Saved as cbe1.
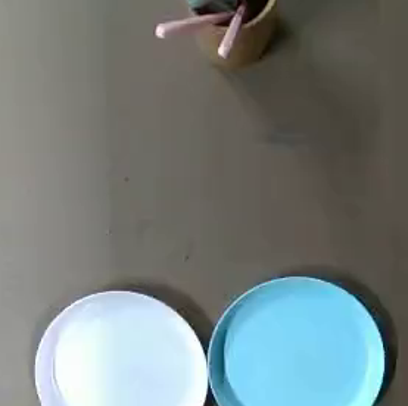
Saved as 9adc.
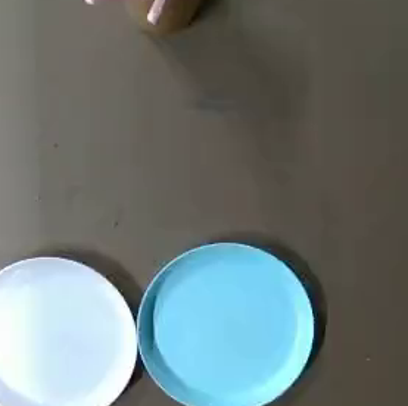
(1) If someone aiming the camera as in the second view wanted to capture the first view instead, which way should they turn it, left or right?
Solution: left
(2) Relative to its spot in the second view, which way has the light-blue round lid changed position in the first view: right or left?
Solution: right
